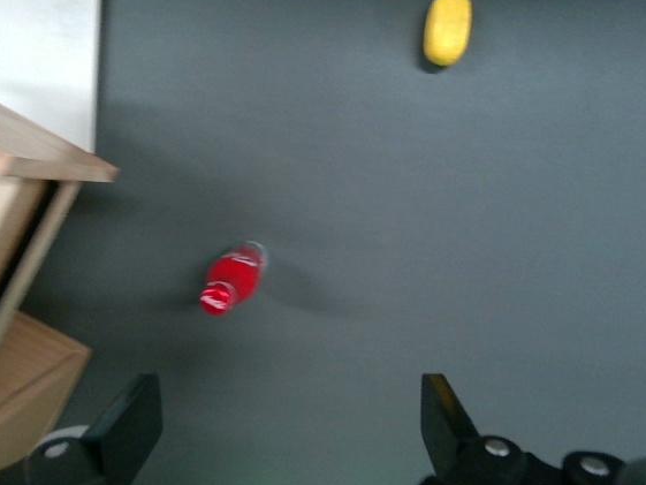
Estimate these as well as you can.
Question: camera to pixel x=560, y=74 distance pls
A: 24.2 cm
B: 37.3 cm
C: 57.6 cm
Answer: C

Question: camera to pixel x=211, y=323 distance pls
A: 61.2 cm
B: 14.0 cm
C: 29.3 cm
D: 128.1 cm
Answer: A

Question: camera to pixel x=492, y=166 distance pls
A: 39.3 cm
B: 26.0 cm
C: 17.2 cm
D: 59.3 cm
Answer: D

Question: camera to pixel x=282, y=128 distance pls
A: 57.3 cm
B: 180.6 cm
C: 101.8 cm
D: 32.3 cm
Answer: A

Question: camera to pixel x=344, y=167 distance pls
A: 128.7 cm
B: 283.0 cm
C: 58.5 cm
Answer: C

